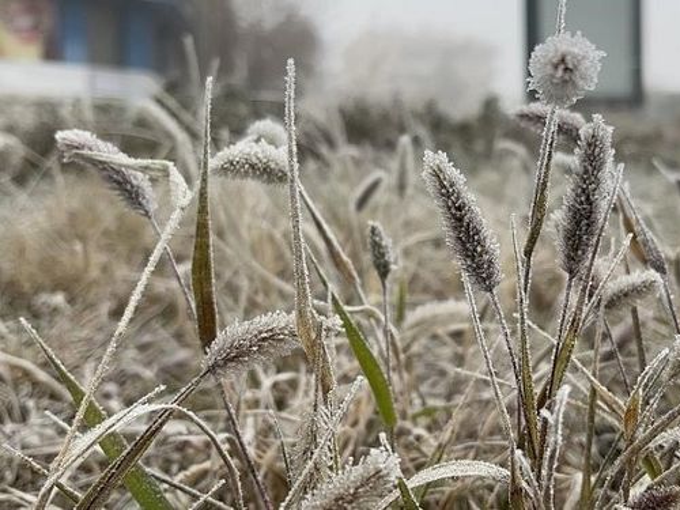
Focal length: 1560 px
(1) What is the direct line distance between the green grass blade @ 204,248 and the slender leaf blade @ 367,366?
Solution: about 0.098 m
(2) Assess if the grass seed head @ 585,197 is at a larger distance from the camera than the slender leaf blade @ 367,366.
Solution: no
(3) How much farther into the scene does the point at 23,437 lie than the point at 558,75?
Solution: about 0.348 m
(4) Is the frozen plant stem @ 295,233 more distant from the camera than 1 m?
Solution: no
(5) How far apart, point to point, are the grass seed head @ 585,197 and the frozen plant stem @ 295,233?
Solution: about 0.098 m
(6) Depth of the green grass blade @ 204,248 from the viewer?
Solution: about 0.571 m
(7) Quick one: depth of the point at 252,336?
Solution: about 0.514 m
